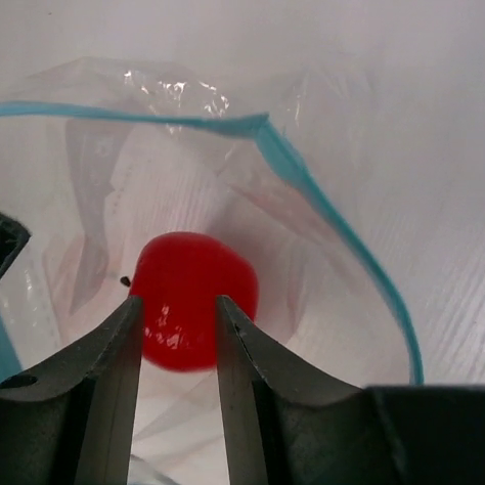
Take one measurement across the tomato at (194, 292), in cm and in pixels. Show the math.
Actual size ≈ 6.9 cm
Edges: (194, 233), (194, 370)
Apparent size = 370 - 233 = 137 px
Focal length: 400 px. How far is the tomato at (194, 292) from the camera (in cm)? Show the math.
Distance = focal length × actual size / apparent size = 400 × 6.9 / 137 = 20.1 cm
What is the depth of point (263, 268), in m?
0.251
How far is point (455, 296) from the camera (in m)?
0.210
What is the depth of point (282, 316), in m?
0.248
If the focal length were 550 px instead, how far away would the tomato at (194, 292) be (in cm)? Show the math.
Distance = focal length × actual size / apparent size = 550 × 6.9 / 137 = 27.7 cm
